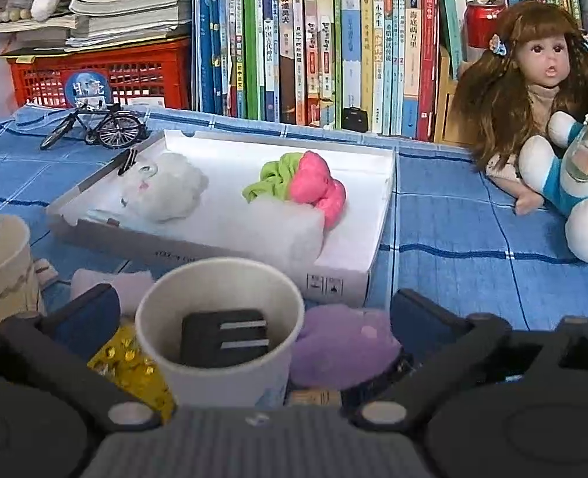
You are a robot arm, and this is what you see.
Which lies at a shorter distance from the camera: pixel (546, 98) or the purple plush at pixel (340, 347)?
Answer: The purple plush at pixel (340, 347) is nearer.
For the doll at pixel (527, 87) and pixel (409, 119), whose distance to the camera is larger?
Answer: I'd go with pixel (409, 119).
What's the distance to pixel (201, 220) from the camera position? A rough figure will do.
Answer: Somewhere near 40 cm.
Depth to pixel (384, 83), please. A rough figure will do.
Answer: Maybe 59 cm.
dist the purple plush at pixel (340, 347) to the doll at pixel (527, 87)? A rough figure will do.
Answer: Somewhere around 39 cm.
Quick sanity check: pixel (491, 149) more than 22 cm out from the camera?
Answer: Yes
